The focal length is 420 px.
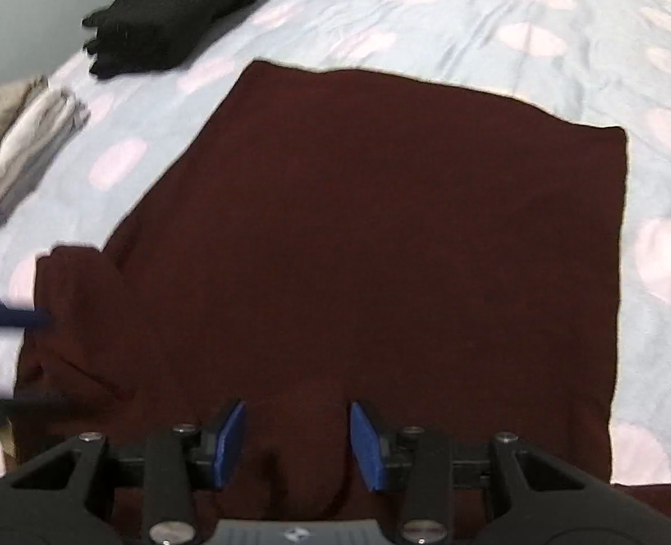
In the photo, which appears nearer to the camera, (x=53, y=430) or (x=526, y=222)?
(x=53, y=430)

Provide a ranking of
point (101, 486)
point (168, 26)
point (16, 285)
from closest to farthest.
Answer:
point (101, 486), point (16, 285), point (168, 26)

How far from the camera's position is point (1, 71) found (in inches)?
38.76

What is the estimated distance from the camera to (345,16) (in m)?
0.46

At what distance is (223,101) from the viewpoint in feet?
1.25

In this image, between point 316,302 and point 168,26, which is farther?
point 168,26

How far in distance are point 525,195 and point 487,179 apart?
0.091 feet

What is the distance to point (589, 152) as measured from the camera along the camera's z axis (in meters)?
0.27

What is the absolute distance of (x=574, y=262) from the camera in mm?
228

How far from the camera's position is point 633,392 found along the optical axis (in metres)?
0.19

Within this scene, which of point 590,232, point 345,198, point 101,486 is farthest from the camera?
point 345,198

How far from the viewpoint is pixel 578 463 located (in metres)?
0.17

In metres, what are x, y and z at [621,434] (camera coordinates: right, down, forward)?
(0.155, 0.081, 0.178)

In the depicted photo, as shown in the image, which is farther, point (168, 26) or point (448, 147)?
point (168, 26)

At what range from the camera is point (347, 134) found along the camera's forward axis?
323mm

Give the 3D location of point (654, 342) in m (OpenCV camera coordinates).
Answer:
(0.190, 0.036, 0.198)

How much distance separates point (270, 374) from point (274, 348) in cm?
1.6

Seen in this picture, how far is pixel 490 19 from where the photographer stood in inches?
15.93

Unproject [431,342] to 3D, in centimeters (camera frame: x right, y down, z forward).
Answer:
(5.2, 3.6, 22.3)

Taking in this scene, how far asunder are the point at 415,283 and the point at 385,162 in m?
0.10

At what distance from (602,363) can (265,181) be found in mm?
256

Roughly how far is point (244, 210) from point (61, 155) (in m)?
0.34

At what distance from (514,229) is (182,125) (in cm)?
33.0
